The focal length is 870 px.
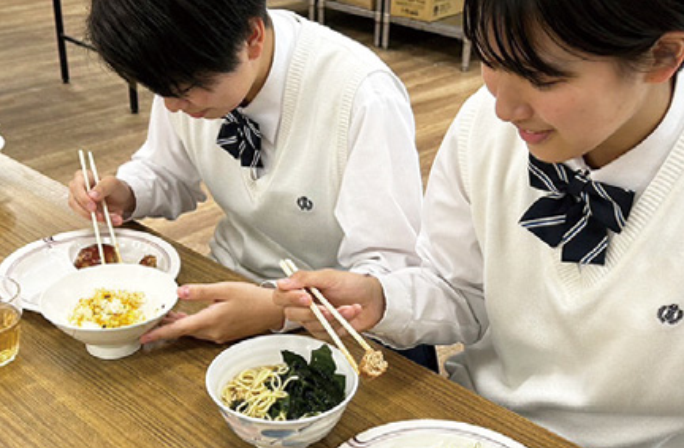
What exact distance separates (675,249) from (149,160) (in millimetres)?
1127

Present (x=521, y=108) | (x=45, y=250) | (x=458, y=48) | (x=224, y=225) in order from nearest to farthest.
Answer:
1. (x=521, y=108)
2. (x=45, y=250)
3. (x=224, y=225)
4. (x=458, y=48)

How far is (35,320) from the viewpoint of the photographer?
1303 millimetres

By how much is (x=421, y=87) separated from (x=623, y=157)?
3984mm

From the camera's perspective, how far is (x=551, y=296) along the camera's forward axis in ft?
3.89

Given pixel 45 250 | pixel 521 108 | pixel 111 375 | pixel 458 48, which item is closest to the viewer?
pixel 521 108

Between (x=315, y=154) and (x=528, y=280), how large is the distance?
0.50 metres

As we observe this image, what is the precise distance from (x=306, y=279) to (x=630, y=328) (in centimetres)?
43

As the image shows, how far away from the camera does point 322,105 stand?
5.06 ft

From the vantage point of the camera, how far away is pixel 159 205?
1.77 meters

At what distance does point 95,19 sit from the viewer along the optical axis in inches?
48.7

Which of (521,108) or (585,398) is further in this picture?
(585,398)

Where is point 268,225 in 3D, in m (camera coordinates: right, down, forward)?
(-0.14, 0.00, 1.70)

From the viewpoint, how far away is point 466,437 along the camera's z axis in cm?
103

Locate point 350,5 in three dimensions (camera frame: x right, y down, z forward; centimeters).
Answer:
(6, -143, 574)

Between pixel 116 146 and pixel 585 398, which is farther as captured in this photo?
pixel 116 146

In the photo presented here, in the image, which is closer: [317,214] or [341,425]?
[341,425]

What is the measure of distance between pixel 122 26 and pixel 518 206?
601 mm

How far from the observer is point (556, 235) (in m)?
1.14

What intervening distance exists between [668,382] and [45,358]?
2.79ft

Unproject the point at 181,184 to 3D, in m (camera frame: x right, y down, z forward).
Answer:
(-0.34, -0.08, 1.85)

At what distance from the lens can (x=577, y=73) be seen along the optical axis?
90cm

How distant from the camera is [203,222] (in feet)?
11.0
